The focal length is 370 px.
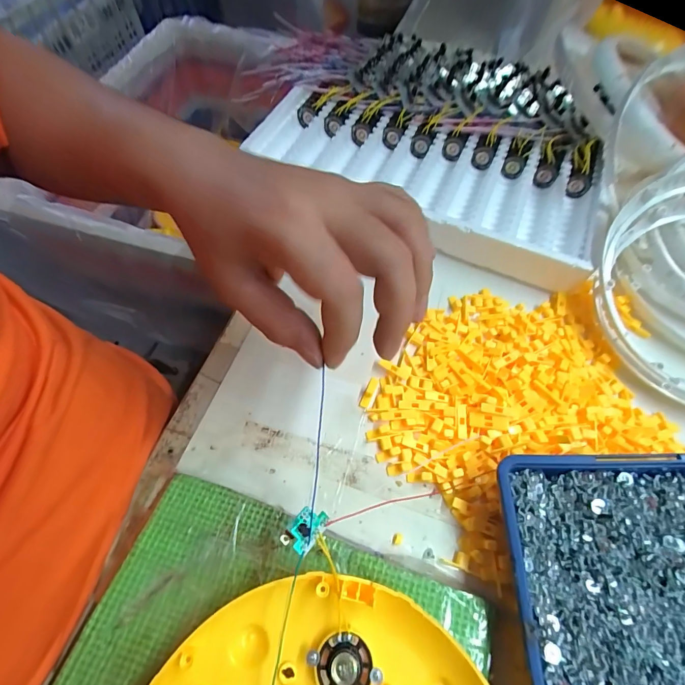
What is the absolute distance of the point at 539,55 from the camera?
474 millimetres

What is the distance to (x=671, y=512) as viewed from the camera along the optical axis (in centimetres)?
21.5

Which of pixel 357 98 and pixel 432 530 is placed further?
pixel 357 98

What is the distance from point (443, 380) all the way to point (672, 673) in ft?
0.62

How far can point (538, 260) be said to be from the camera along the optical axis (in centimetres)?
31.5

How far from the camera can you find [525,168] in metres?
0.38

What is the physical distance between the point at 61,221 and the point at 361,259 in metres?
0.60

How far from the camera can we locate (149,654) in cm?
20.6

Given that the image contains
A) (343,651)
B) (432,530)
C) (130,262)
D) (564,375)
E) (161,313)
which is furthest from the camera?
(161,313)

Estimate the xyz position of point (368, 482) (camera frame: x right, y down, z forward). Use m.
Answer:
(0.018, 0.099, 0.263)

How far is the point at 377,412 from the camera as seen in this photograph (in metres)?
0.28

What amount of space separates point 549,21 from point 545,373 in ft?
1.62

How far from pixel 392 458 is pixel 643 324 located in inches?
9.77

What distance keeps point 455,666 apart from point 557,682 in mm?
48

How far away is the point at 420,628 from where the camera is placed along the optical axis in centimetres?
19.3

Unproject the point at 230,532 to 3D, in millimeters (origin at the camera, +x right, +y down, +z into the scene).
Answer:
(-70, 119, 233)

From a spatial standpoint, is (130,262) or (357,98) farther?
(130,262)

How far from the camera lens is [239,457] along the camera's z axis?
0.27 m

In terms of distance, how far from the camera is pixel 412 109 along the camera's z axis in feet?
1.33

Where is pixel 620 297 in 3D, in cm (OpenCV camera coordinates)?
(24.2, -3.9, 32.5)

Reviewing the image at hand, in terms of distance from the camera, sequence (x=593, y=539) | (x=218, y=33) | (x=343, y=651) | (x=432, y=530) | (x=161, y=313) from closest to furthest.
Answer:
(x=343, y=651) → (x=593, y=539) → (x=432, y=530) → (x=161, y=313) → (x=218, y=33)

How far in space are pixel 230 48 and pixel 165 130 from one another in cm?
85.1

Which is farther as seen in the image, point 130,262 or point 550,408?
point 130,262
